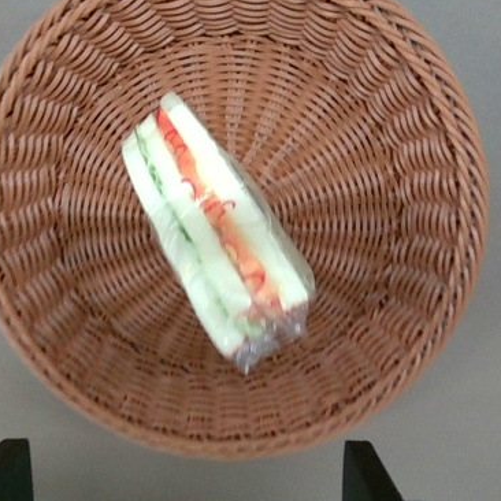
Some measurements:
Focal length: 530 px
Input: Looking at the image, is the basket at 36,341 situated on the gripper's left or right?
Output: I'd say left.
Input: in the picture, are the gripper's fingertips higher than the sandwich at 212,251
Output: No.
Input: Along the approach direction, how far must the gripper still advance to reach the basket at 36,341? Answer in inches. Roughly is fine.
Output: 6 inches along the approach axis.
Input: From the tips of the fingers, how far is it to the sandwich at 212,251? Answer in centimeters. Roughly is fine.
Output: About 11 centimeters straight-line.
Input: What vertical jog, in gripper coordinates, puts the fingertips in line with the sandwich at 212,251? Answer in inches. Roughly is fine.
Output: The gripper should go 2 inches up.
